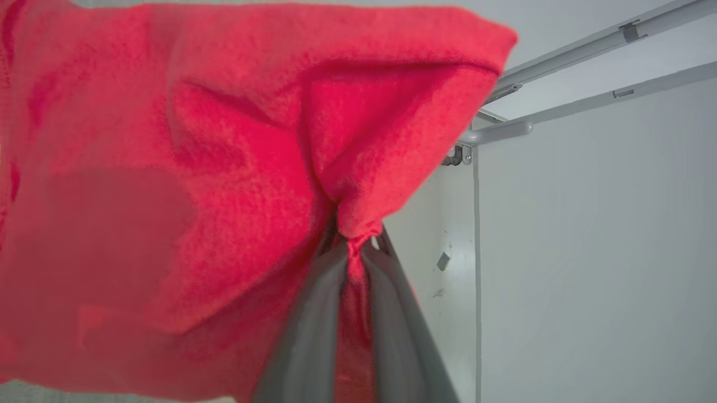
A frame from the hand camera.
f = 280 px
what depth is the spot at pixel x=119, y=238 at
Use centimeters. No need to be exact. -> about 12 centimetres
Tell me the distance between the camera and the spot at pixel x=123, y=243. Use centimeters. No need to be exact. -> about 12 centimetres
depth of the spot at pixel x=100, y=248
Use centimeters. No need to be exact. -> about 12 centimetres
